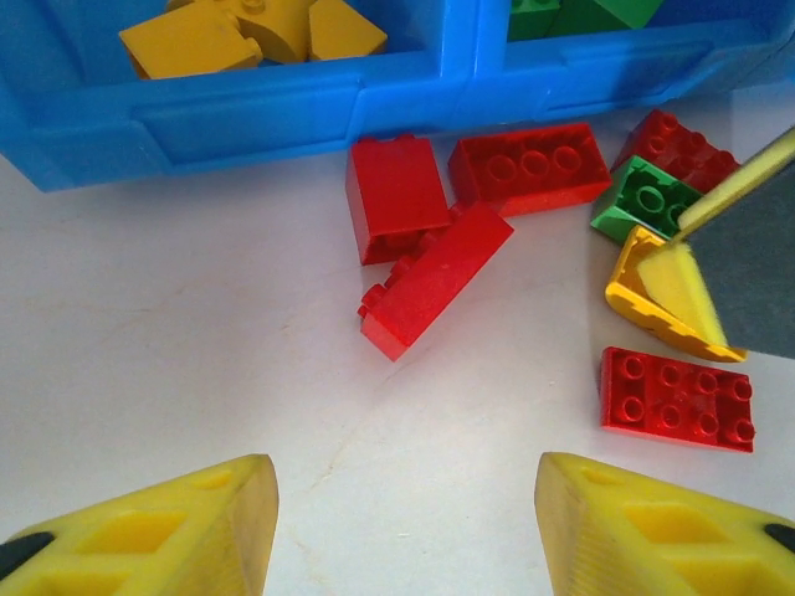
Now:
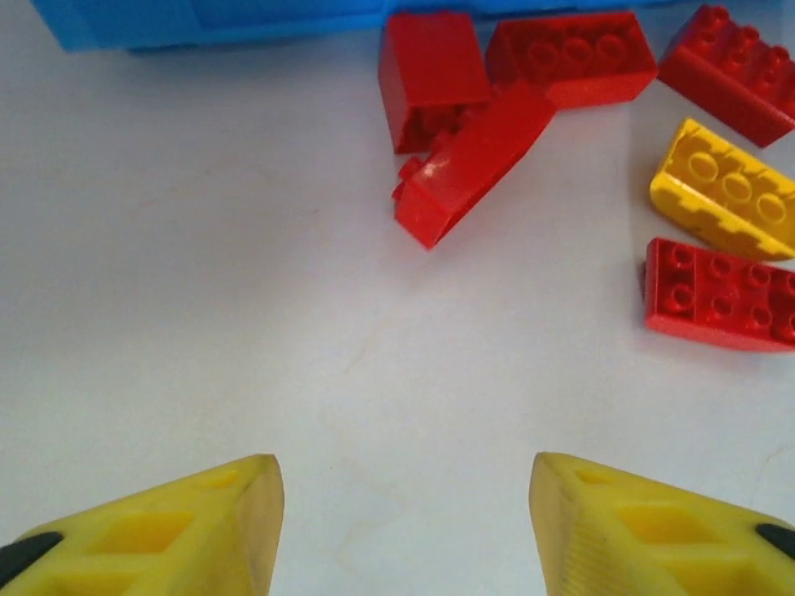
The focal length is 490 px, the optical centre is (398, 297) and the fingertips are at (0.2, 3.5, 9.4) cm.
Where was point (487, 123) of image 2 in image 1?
[445, 250]
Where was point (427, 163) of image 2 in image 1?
[390, 289]
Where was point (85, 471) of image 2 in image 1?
out of view
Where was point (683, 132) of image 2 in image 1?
[635, 239]
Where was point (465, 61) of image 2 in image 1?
[424, 186]
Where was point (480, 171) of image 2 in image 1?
[440, 292]
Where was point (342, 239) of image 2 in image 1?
[310, 352]
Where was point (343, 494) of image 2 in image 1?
out of view
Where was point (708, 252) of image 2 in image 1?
[659, 359]
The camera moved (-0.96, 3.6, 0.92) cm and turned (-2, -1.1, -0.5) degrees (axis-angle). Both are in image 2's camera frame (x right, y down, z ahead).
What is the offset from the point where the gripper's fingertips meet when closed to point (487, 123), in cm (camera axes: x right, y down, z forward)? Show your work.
In image 1: (445, 250)
Lens distortion: small
Without the rotation = (445, 250) rotated by (2, 1.1, 0.5) degrees = (455, 233)
Disparity in y = 233 - 123 = 110 px
Pixels from centre = 233 - 297 = -64 px
Depth = (focal length × move down - pixels from centre × move ahead) / disparity = (490 × 3.6 - (-64) × 0.92) / 110 = (1764 - (-58.88)) / 110 = 1822.88 / 110 = 16.6 cm
Right of the camera = (x - centre x) × depth / focal length = (487 - 398) × 16.6 / 490 = 3.0 cm
Down from the camera = (y - centre y) × depth / focal length = (123 - 297) × 16.6 / 490 = -5.9 cm
Offset = (right, down, depth) - fingertips = (3.0, -5.9, 16.6) - (0.2, 3.5, 9.4) = (2.8, -9.4, 7.2) cm
If I closed now, would that point be between the fingertips? no
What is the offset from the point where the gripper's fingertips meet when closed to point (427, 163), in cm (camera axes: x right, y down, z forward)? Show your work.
In image 1: (390, 289)
Lens distortion: small
Without the rotation = (390, 289) rotated by (2, 1.1, 0.5) degrees = (400, 272)
Disparity in y = 272 - 163 = 109 px
Pixels from centre = 272 - 297 = -25 px
Depth = (focal length × move down - pixels from centre × move ahead) / disparity = (490 × 3.6 - (-25) × 0.92) / 109 = (1764 - (-23)) / 109 = 1787 / 109 = 16.4 cm
Right of the camera = (x - centre x) × depth / focal length = (427 - 398) × 16.4 / 490 = 1.0 cm
Down from the camera = (y - centre y) × depth / focal length = (163 - 297) × 16.4 / 490 = -4.5 cm
Offset = (right, down, depth) - fingertips = (1.0, -4.5, 16.4) - (0.2, 3.5, 9.4) = (0.8, -8.0, 7.0) cm
If I closed now, would that point be between the fingertips? no
